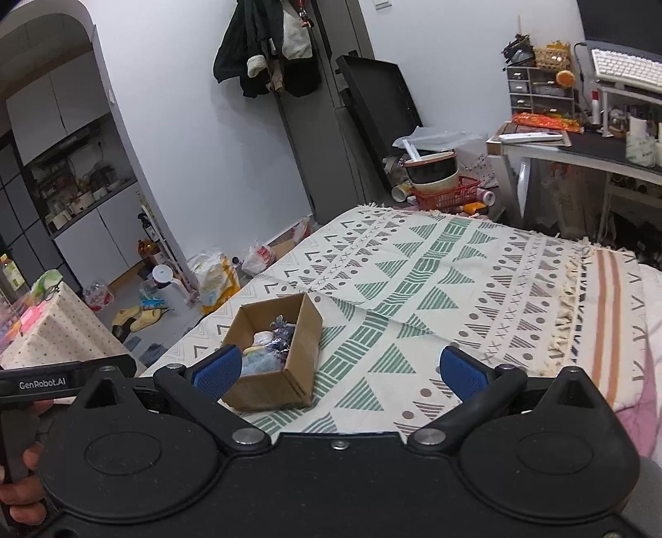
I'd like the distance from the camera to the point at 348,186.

about 176.1 cm

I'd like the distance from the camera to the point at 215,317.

about 75.8 cm

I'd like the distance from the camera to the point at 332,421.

about 42.9 cm

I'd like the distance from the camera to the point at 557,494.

about 3.2 cm

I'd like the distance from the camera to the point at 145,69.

about 106.9 cm

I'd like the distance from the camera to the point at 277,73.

about 132.7 cm

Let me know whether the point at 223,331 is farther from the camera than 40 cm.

yep

